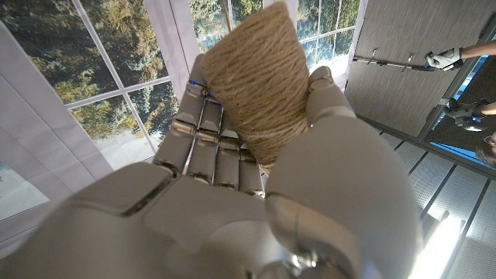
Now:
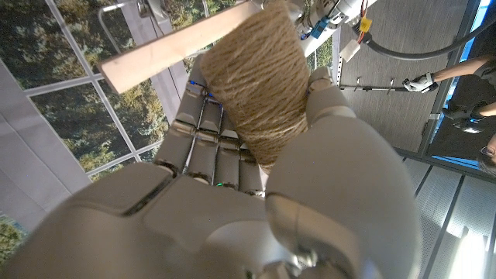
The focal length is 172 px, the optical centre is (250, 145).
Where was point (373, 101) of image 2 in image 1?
[384, 78]
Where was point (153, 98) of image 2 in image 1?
[144, 23]
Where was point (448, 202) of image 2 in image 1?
[435, 187]
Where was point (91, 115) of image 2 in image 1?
[66, 31]
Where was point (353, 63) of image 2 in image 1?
[372, 31]
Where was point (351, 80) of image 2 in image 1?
[366, 51]
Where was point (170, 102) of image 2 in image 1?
[165, 33]
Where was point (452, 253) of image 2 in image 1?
[428, 232]
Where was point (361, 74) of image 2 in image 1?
[379, 45]
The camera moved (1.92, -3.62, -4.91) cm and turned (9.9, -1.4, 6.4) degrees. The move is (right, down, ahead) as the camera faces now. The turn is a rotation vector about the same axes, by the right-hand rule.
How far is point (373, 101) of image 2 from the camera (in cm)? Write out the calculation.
In image 1: (384, 78)
Lens distortion: small, but non-square pixels can throw off triangulation
Depth by eye ≈ 182.1 cm
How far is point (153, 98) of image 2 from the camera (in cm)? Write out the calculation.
In image 1: (144, 23)
Lens distortion: small, but non-square pixels can throw off triangulation
Depth by eye ≈ 49.6 cm
